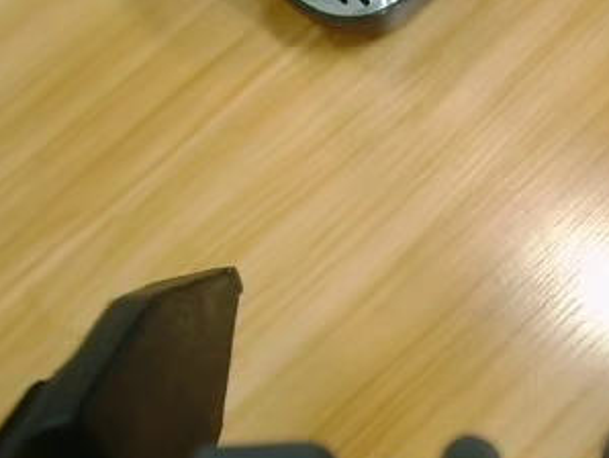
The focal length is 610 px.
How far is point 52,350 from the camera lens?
0.839ft

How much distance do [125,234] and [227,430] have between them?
3.42 inches

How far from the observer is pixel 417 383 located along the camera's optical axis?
23.8 centimetres

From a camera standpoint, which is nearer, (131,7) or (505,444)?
(505,444)

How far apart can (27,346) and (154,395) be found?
0.18 meters

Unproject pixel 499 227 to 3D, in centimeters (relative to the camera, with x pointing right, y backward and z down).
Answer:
(8.1, -24.9, -0.2)

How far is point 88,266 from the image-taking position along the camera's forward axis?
0.26 metres

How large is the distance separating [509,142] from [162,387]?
20.2 centimetres

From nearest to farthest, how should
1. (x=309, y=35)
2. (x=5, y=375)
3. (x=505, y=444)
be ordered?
(x=505, y=444) → (x=5, y=375) → (x=309, y=35)

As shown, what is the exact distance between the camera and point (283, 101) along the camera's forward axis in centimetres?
27.1

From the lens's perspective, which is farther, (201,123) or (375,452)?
(201,123)

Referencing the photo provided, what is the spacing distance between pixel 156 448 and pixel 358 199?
0.18 metres

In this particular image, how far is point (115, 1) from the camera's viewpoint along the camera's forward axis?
0.29 metres

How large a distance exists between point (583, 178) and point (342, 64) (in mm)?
114

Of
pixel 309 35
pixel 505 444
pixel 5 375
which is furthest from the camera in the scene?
pixel 309 35

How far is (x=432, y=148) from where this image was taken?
26.0 cm

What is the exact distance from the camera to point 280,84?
0.895 ft

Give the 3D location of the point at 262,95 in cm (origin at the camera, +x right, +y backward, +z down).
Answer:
(-1.6, -27.2, -5.4)

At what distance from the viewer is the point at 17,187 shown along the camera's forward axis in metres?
0.27

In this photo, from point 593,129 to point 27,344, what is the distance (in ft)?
0.80

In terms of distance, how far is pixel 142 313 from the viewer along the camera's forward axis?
3.87 inches

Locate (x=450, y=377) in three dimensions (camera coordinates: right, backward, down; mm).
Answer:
(58, -237, 60)

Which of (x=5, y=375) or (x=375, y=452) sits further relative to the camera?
(x=5, y=375)
